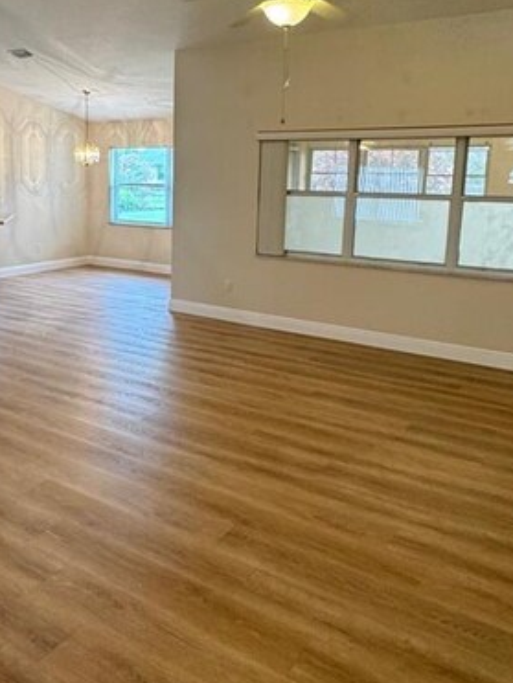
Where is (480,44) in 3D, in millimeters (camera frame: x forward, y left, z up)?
(5348, -1806, 2495)

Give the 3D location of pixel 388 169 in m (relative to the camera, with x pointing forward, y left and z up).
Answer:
(6.03, -1.18, 1.65)

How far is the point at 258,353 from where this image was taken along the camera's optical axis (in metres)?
5.86

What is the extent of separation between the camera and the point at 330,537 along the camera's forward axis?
9.81 feet

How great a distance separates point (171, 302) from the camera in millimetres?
7359

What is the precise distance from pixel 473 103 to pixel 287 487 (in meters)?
3.83

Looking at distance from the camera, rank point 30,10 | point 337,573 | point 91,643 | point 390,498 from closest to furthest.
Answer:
1. point 91,643
2. point 337,573
3. point 390,498
4. point 30,10

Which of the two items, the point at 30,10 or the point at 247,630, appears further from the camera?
the point at 30,10

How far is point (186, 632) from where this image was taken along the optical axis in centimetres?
230

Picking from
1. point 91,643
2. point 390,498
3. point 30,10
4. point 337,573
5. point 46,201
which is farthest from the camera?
point 46,201

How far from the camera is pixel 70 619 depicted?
7.51 ft

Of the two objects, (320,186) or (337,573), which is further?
(320,186)

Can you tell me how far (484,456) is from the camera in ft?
13.1

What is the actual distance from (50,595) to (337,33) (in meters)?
5.41

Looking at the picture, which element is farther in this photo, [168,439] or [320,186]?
[320,186]

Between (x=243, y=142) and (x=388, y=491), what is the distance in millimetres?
4278

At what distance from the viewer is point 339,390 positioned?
4.98m

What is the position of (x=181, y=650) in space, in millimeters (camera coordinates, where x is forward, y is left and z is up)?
(2214, 277, -1015)

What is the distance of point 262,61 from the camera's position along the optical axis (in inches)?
245

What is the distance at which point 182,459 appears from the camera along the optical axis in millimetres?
3602

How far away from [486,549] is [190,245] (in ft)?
16.0

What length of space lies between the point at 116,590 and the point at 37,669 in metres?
0.45

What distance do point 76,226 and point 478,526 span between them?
8.75m
